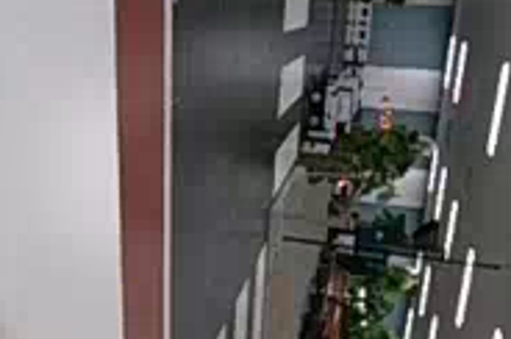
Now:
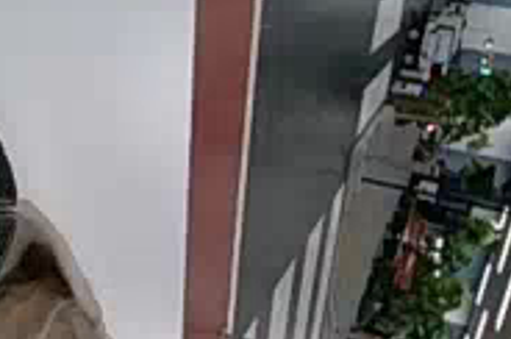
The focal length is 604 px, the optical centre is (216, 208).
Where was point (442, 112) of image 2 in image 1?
[351, 168]
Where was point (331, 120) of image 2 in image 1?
[248, 184]
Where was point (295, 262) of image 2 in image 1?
[226, 327]
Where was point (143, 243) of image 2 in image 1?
[82, 329]
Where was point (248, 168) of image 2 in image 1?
[171, 237]
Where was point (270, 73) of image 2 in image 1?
[185, 144]
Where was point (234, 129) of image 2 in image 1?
[154, 200]
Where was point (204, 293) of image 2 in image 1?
out of view
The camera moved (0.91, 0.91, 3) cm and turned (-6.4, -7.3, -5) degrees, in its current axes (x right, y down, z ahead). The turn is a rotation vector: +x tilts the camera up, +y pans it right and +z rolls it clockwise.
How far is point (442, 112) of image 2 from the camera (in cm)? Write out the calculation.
In image 1: (351, 168)
Lens distortion: small
Without the rotation = (351, 168) rotated by (6.4, 7.3, 5) degrees = (443, 113)
Disparity in x = 443 - 442 = 1 px, too small to triangulate
Depth ≈ 846.6 cm
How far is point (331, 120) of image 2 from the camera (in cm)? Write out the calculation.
In image 1: (248, 184)
Lens distortion: small
Without the rotation = (248, 184) rotated by (6.4, 7.3, 5) degrees = (332, 121)
Disparity in x = 332 - 331 = 1 px, too small to triangulate
Depth ≈ 538.4 cm
